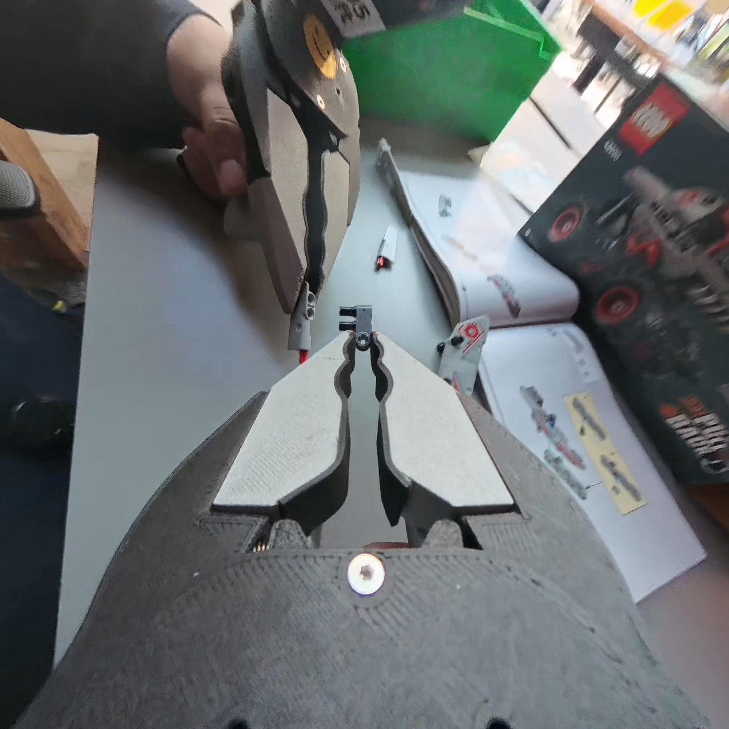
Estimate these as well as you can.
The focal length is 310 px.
The distance from the camera to the green bin located at (445, 71) is three hundred seventeen millimetres.
The range from the camera to the surface at (710, 89) is two hundred twenty-four millimetres.
The distance between the lens and the surface at (560, 373) is two hundred forty-six millimetres.
The 3D distance between the green bin located at (445, 71) and the surface at (71, 58) comes to three hundred sixteen millimetres.
Of the surface at (4, 192) and the surface at (132, 380), the one farther from the camera is the surface at (4, 192).
Looking through the camera, the surface at (163, 170) is about two hundred thirty-four millimetres away.
In this image, the depth of the surface at (71, 58) is roughly one hundred eighty millimetres.
